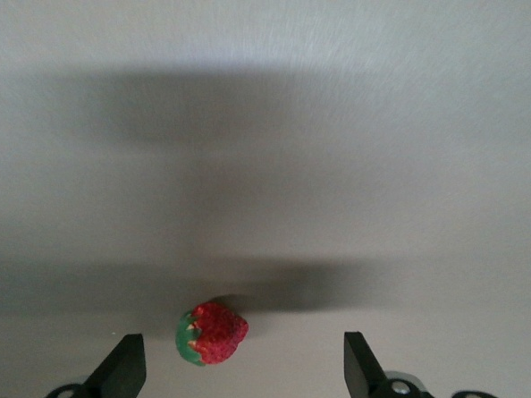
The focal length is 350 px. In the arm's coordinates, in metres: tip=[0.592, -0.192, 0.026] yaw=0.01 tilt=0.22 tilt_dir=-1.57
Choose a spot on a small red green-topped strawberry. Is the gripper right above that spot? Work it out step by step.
Small red green-topped strawberry: pixel (210, 333)
Spot straight below the gripper: (248, 300)
Offset right in the image ≈ -0.017 m
Offset up in the image ≈ -0.003 m
Image right, in the arm's axes = (cos(yaw), sin(yaw)) = (cos(0.01), sin(0.01)) = (1.000, 0.010)
Image up, in the arm's axes = (-sin(yaw), cos(yaw)) = (-0.010, 1.000)
Move = offset right · image right + offset up · image up = -0.017 · (1.000, 0.010) + (-0.003) · (-0.010, 1.000) = (-0.017, -0.003) m
New position = tip + move = (0.592, -0.192) + (-0.017, -0.003) = (0.575, -0.195) m
Distance to move = √((-0.017)² + (-0.003)²) = 0.017 m
Lined up (within 0.02 m)? 0.017 < 0.02, so yes
